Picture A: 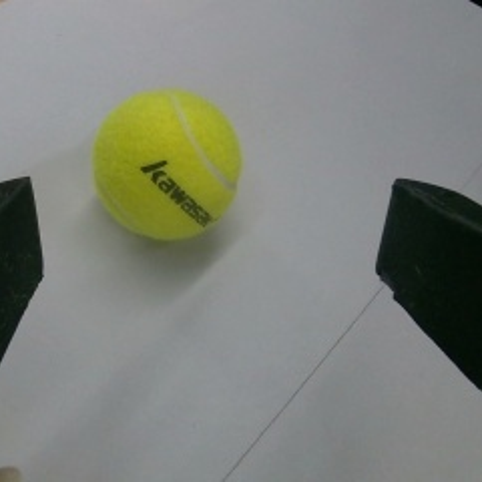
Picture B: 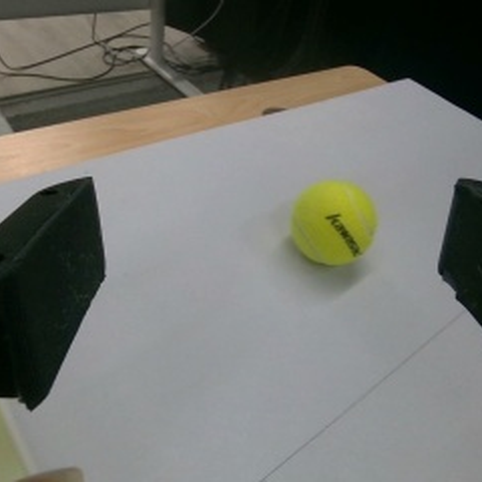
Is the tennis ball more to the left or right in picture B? right
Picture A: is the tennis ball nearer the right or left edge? left
